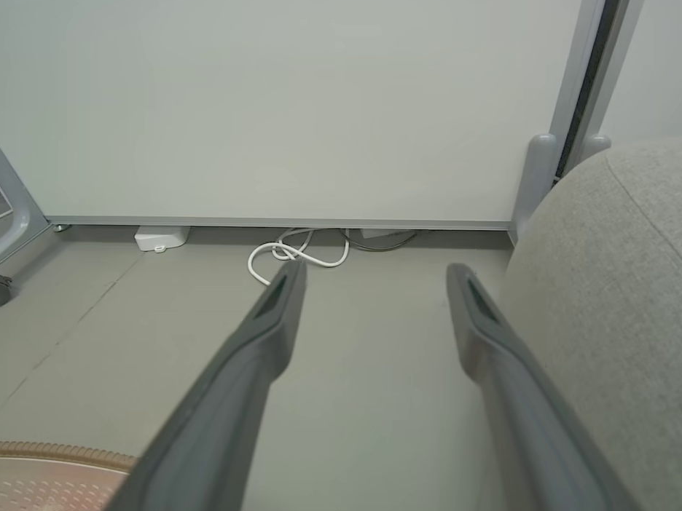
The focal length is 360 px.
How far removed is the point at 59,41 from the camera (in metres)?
0.536

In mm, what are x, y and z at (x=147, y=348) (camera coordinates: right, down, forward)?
(-297, 143, 575)

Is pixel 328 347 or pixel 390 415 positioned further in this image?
pixel 328 347

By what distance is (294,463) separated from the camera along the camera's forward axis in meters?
0.419

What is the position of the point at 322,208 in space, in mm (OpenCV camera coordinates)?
(-34, -84, 652)

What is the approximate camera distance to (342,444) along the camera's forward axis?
0.429m

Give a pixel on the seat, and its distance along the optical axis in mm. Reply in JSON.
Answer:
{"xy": [681, 286], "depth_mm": 144}

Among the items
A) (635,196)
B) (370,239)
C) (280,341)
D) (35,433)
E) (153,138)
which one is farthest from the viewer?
(370,239)

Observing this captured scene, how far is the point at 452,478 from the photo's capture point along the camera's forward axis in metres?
0.385

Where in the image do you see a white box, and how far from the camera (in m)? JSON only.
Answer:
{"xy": [162, 238], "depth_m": 0.766}

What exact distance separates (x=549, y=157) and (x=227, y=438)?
0.597 m

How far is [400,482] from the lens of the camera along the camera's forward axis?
1.275 ft

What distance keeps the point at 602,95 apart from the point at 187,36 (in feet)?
1.912

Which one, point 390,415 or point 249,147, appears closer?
point 390,415

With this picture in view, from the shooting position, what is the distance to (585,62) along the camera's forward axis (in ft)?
1.435

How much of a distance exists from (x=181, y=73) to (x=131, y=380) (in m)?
0.449

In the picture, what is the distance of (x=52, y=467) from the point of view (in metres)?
0.304

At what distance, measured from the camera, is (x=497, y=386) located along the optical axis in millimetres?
68

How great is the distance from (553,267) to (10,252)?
0.902m

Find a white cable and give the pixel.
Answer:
[294,254]
